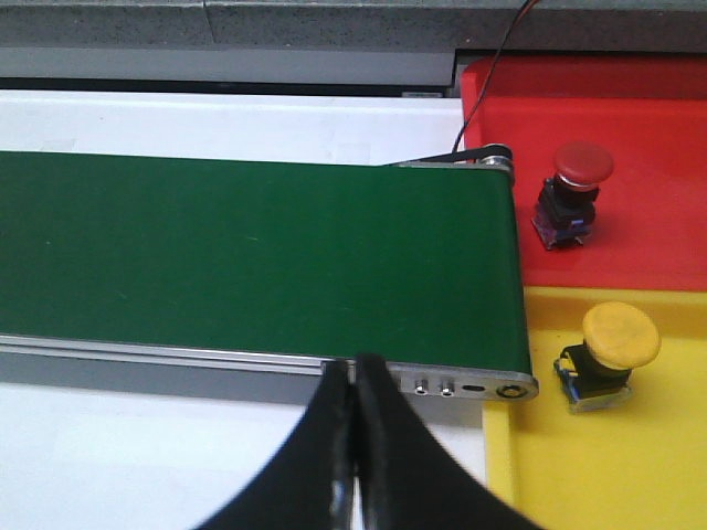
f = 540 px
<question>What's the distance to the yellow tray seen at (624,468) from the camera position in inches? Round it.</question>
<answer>The depth is 12 inches.</answer>
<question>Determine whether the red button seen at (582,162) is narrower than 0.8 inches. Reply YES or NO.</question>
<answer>NO</answer>
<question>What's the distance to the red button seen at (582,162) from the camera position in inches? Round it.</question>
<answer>14 inches from the camera.</answer>
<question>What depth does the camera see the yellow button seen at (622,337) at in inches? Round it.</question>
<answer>Its depth is about 11 inches.</answer>
